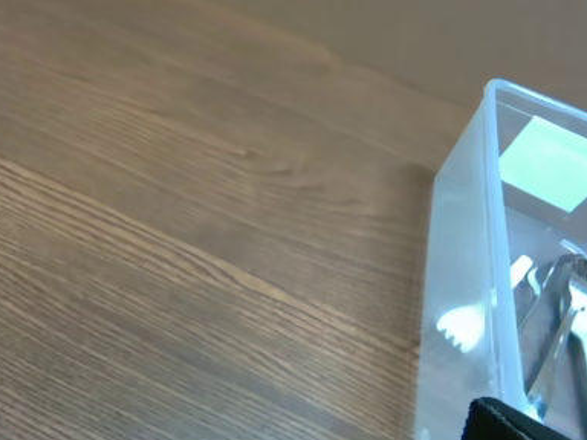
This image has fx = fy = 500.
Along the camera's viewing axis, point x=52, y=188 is 12.3 inches out.
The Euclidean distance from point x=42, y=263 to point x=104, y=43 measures 10.5 inches.
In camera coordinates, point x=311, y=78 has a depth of 21.3 inches.
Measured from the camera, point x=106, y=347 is 9.9 inches away.
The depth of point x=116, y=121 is 15.1 inches.
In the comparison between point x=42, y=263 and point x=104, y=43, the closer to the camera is point x=42, y=263.
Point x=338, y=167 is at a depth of 17.5 inches.
